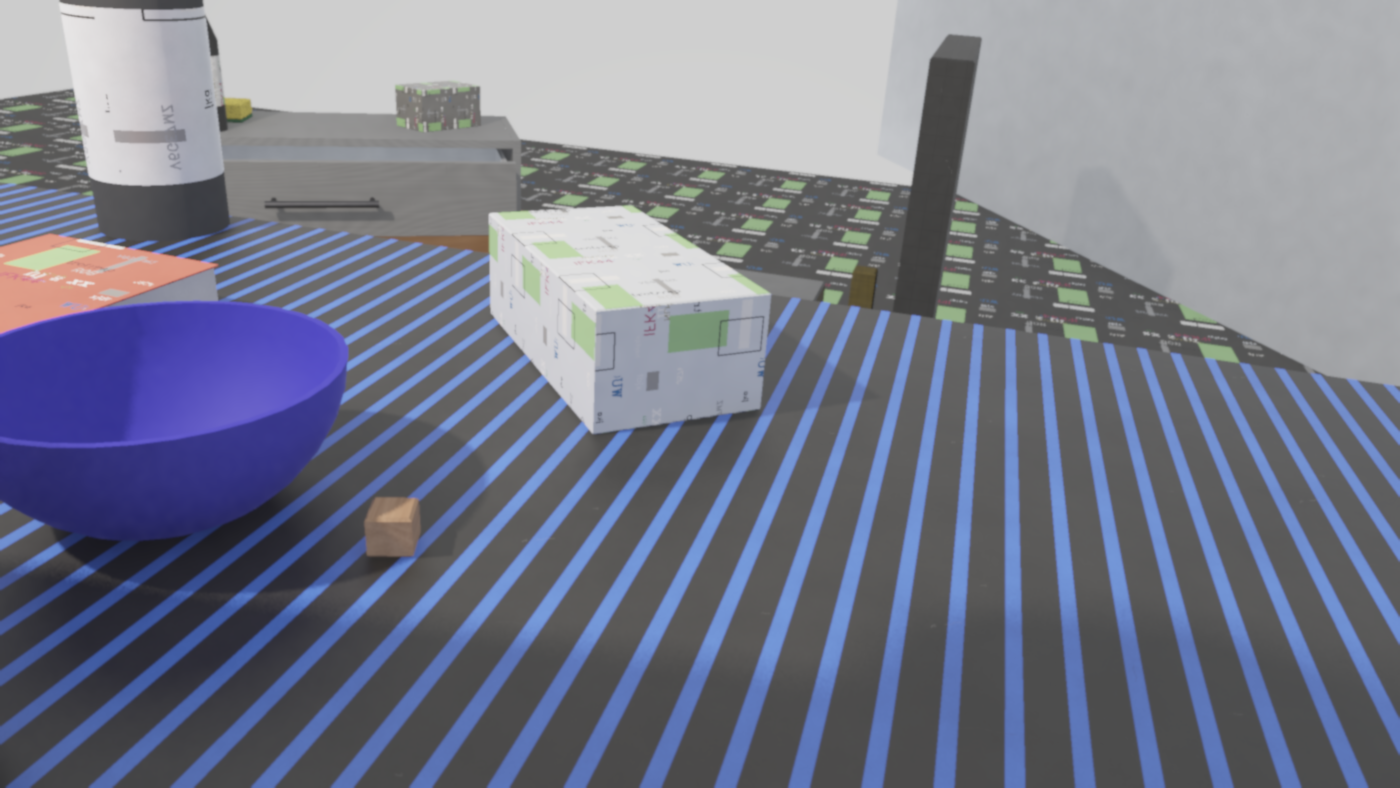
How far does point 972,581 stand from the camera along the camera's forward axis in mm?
407

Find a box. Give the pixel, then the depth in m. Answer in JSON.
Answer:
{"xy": [627, 316], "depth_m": 0.485}

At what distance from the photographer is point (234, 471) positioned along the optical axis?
36.6 centimetres

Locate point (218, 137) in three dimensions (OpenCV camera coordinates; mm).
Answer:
(-351, -187, 759)

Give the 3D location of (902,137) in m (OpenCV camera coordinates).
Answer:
(1.025, -1.299, 5.268)

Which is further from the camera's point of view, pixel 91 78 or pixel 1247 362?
pixel 1247 362

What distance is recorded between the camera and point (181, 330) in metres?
0.464

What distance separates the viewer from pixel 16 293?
547mm

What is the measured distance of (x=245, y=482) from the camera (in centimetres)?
37.4

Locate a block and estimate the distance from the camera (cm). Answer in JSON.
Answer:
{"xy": [392, 527], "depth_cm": 39.0}

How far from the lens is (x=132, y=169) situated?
28.16 inches

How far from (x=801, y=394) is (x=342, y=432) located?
23.6cm

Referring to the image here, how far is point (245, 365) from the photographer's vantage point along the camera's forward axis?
468mm

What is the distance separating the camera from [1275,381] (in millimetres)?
627

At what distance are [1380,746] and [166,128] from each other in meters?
0.757

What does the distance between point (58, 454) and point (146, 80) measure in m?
0.457

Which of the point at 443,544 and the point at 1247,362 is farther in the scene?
the point at 1247,362

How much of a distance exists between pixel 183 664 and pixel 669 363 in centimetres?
25.0

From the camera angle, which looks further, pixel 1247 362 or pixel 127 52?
pixel 1247 362
